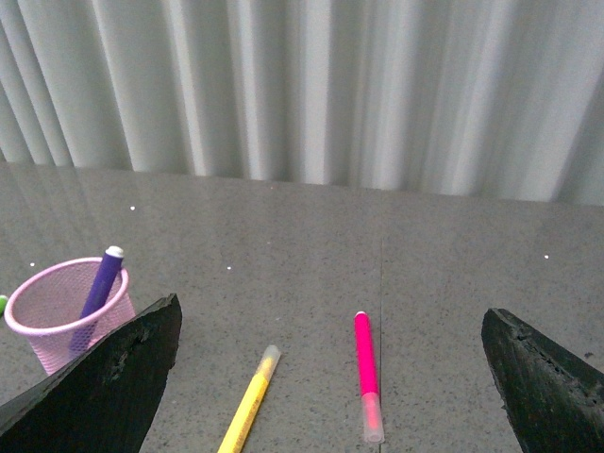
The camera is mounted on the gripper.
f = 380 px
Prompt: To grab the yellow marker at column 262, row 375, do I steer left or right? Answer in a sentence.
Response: With respect to the fingers, the yellow marker at column 262, row 375 is located on the left.

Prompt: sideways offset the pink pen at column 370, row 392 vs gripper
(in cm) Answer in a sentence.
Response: To be in line with the pink pen at column 370, row 392, the fingertips should slide 5.0 cm to the right.

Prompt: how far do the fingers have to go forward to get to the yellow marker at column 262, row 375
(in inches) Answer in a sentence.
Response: The approach depth from the fingertips to the yellow marker at column 262, row 375 is about 5.9 in.

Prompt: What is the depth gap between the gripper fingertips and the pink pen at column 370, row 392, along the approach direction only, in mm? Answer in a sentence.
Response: Moving straight along its axis, the tool tip reaches the level of the pink pen at column 370, row 392 after 134 mm.

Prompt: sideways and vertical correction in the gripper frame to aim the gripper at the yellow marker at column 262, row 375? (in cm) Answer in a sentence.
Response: To center the yellow marker at column 262, row 375 on the tool axis, the gripper moves 4.4 cm to the left and 20.9 cm down.

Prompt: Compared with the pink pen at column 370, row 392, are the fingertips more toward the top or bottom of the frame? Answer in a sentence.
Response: The fingertips are closer to the top edge than the pink pen at column 370, row 392.

